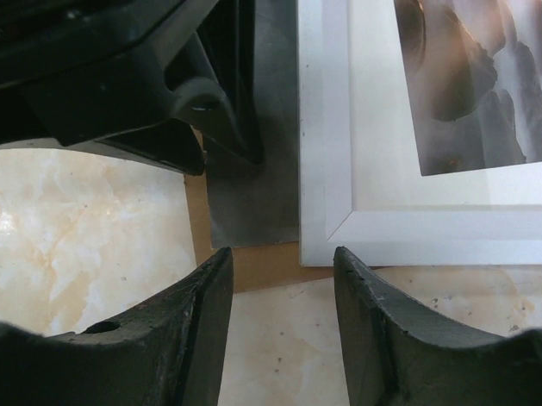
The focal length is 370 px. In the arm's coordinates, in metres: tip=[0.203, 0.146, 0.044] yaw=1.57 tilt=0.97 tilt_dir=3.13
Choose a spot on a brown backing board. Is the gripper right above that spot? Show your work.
Brown backing board: pixel (272, 263)
Spot straight below the gripper: (282, 258)
Gap right in the image ≈ -0.005 m
Gap up in the image ≈ -0.003 m
Image right, in the arm's axes = (cos(yaw), sin(yaw)) = (cos(1.57), sin(1.57)) = (0.001, 1.000)
Image up, in the arm's axes = (-sin(yaw), cos(yaw)) = (-1.000, 0.001)
Move = gap right × image right + gap up × image up = -0.005 × (0.001, 1.000) + (-0.003) × (-1.000, 0.001) = (0.003, -0.005) m
New position = tip + move = (0.203, 0.146) + (0.003, -0.005) = (0.206, 0.141) m
Length of the move = √(0.003² + (-0.005)²) = 0.006 m
Lined up (within 0.02 m)? 0.006 < 0.02, so yes
